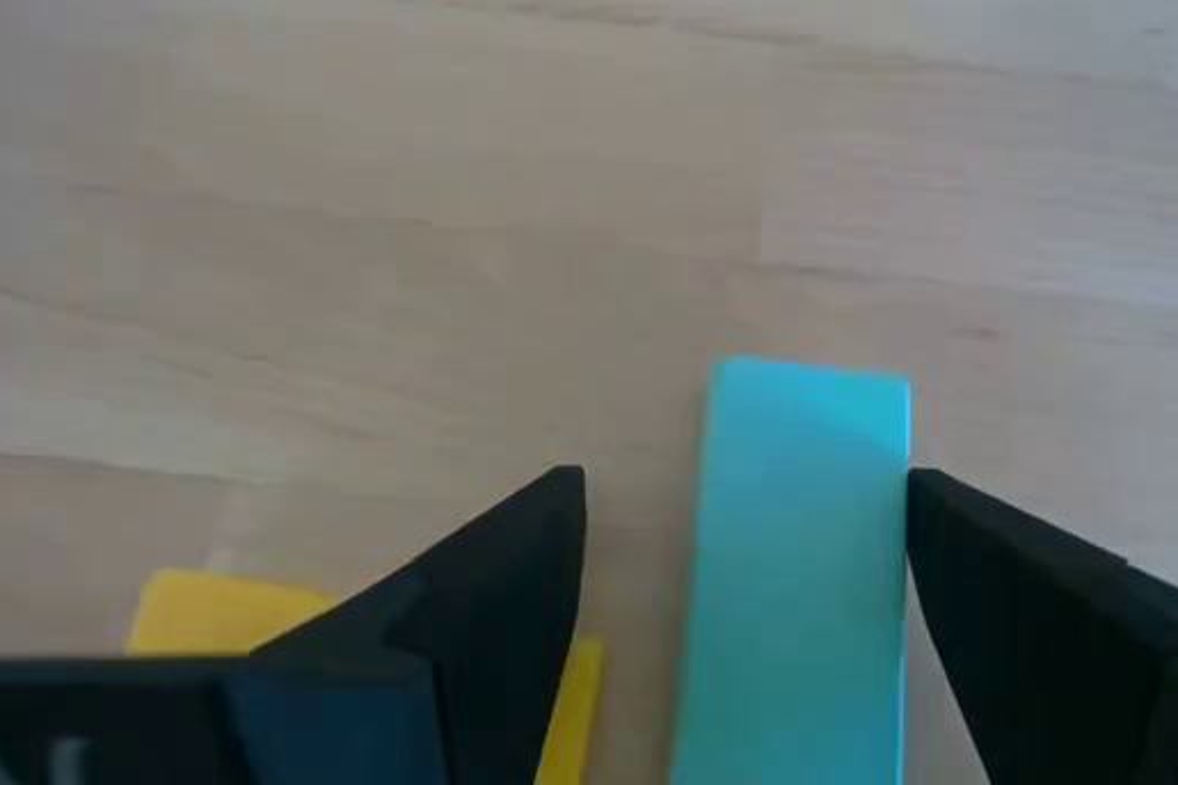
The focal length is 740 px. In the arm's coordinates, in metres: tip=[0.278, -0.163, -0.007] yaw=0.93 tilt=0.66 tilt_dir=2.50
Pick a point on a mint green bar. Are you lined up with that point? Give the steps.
Mint green bar: pixel (792, 554)
Spot straight below the gripper: (756, 490)
Offset right in the picture ≈ 0.004 m
Offset up in the picture ≈ -0.009 m
Picture right, in the arm's axes = (cos(yaw), sin(yaw)) = (cos(0.93), sin(0.93)) = (0.598, 0.802)
Picture up, in the arm's axes = (-sin(yaw), cos(yaw)) = (-0.802, 0.598)
Move = offset right * picture right + offset up * picture up = 0.004 * (0.598, 0.802) + (-0.009) * (-0.802, 0.598) = (0.010, -0.002) m
Goal = tip + move = (0.278, -0.163) + (0.010, -0.002) = (0.288, -0.165) m
Distance to move = sqrt(0.010^2 + (-0.002)^2) = 0.010 m
Lined up (within 0.02 m)? 0.010 < 0.02, so yes
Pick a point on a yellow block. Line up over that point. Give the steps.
Yellow block: pixel (209, 614)
Spot straight below the gripper: (756, 490)
Offset right in the picture ≈ -0.077 m
Offset up in the picture ≈ -0.017 m
Picture right, in the arm's axes = (cos(yaw), sin(yaw)) = (cos(0.93), sin(0.93)) = (0.598, 0.802)
Picture up, in the arm's axes = (-sin(yaw), cos(yaw)) = (-0.802, 0.598)
Move = offset right * picture right + offset up * picture up = -0.077 * (0.598, 0.802) + (-0.017) * (-0.802, 0.598) = (-0.032, -0.072) m
Goal = tip + move = (0.278, -0.163) + (-0.032, -0.072) = (0.246, -0.235) m
Distance to move = sqrt((-0.032)^2 + (-0.072)^2) = 0.079 m
Lined up before the move (within 0.02 m)? 0.079 >= 0.02, so no
